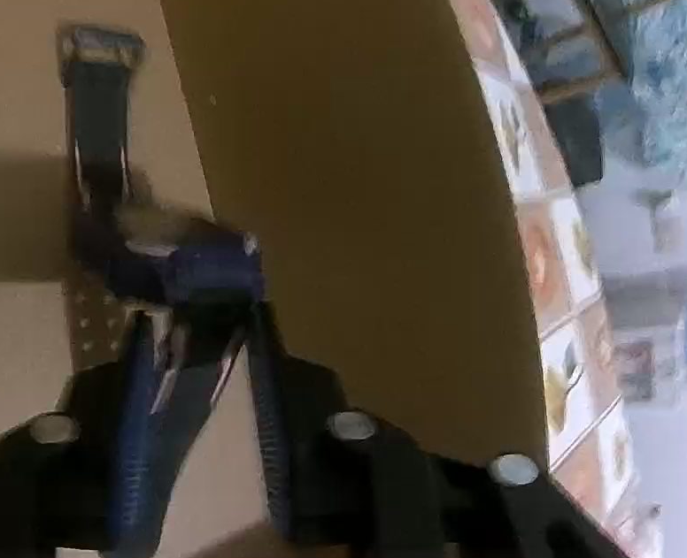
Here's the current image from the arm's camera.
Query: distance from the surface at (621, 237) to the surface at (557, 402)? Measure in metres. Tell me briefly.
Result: ~1.40 metres
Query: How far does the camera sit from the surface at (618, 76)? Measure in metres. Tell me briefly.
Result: Estimated at 0.92 metres.
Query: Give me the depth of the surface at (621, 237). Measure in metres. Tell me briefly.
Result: It's roughly 1.50 metres from the lens.
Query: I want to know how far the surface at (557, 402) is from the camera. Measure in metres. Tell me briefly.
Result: The camera is 0.32 metres from the surface at (557, 402).
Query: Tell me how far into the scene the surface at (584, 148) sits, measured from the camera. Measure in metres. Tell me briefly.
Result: The camera is 1.26 metres from the surface at (584, 148).
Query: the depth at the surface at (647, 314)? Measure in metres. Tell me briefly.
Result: That's 1.39 metres.
